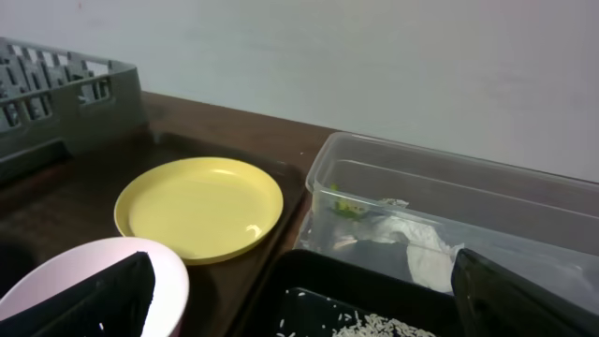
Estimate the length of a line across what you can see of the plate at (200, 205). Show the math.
Real size ≈ 18.1 cm
Opposite edges: (114, 211), (281, 211)
Size in the image = 281 - 114 = 167 px
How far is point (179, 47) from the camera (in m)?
0.641
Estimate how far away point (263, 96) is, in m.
0.637
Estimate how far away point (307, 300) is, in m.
0.273
